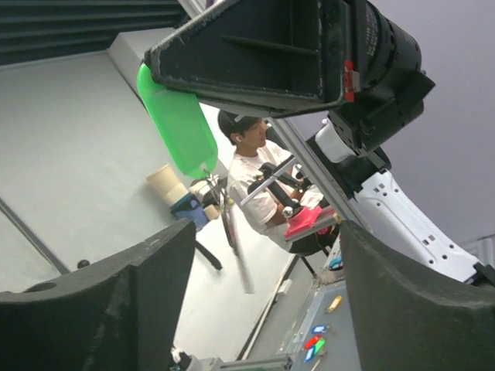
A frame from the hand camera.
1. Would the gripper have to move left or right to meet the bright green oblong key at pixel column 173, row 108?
Should be left.
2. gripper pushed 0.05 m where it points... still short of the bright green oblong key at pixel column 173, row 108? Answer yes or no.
no
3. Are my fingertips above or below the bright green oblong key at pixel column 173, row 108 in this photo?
In the photo, the fingertips are below the bright green oblong key at pixel column 173, row 108.
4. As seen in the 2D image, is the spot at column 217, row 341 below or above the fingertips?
The spot at column 217, row 341 appears below the fingertips in the 2D image.
